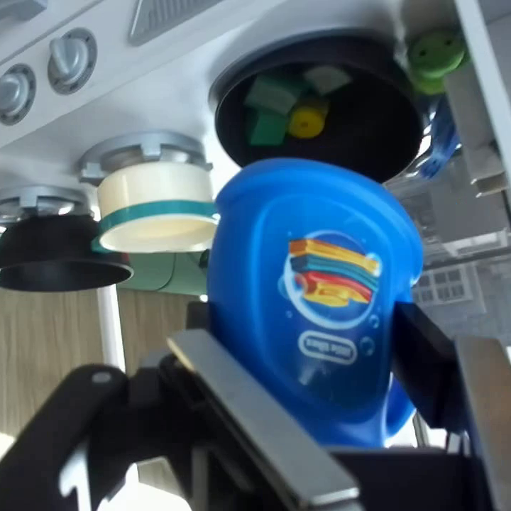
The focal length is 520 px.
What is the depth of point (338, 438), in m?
0.13
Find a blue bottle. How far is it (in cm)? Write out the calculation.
Pixel: (317, 253)
Edge pixels: (209, 295), (392, 307)
Apparent size = sqrt((392 - 209)**2 + (307 - 295)**2) = 183 px
True size ~ 5.3 cm
Distance from the camera = focal length * true size / apparent size = 520 * 5.3 / 183 = 15.1 cm
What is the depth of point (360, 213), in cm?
15.7
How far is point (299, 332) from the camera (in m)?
0.14
